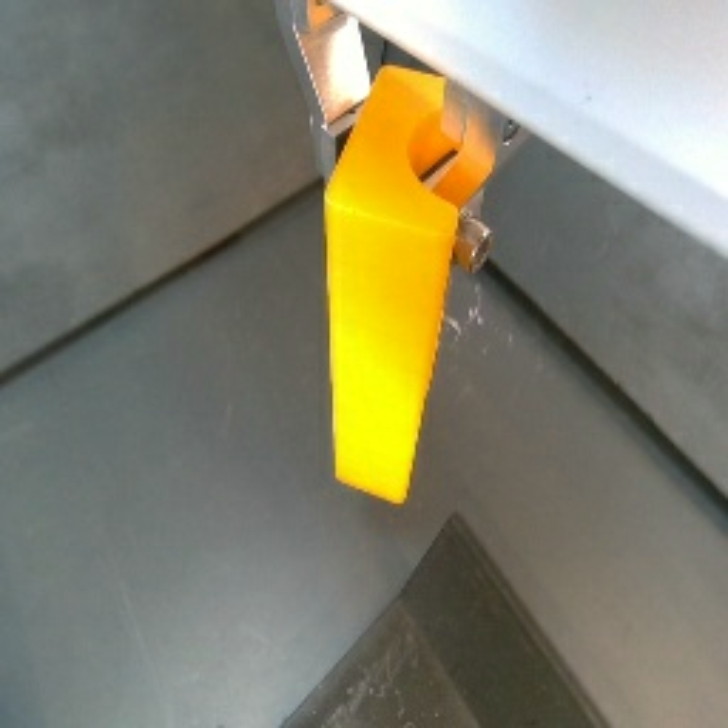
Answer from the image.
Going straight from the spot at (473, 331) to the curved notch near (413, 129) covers 16.2 centimetres.
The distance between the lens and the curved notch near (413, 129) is 12.6 centimetres.
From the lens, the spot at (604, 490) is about 22.7 centimetres away.
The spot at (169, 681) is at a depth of 19.1 centimetres.
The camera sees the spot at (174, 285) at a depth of 29.3 centimetres.
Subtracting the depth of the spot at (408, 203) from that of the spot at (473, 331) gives 16.2 centimetres.
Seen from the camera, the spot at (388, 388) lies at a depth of 14.5 centimetres.
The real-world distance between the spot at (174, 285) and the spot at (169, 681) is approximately 17.9 centimetres.
